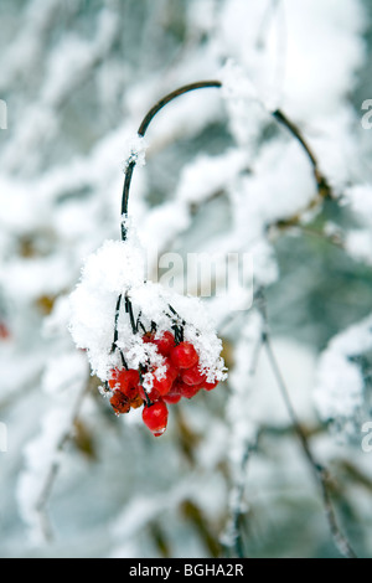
Input: Can you tell how far the snow on berries at <141, 336> is from the camera?
1) 19.3 centimeters
2) 41.7 centimeters
3) 89.9 centimeters
Output: 1
Input: Roughly how far is the snow on berries at <141, 336> from the icy twig at <305, 447> in the actual scene?
1) 20.9 centimeters
2) 9.5 centimeters
Output: 2
Input: Depth-wise, the berry bunch at <159, 381> or the icy twig at <305, 447>: which comes first?
1) the icy twig
2) the berry bunch
Output: 2
Input: Please tell me the depth of the spot at <341, 99> as seen from the camera.
1) 315.7 centimeters
2) 152.6 centimeters
3) 73.7 centimeters
4) 35.6 centimeters
Output: 4
Input: Need the closer of the spot at <256, 259> and the spot at <179, 362> to the camera.
1) the spot at <256, 259>
2) the spot at <179, 362>
Output: 2
Input: Check whether the distance from the camera to the spot at <273, 186> is below 60 centimeters.
1) Yes
2) No
Output: 1
Input: Say how far the spot at <256, 259> is from the berry bunch at <159, 381>.
1) 4.2 centimeters
2) 2.4 centimeters
3) 7.2 centimeters
4) 12.3 centimeters
Output: 4
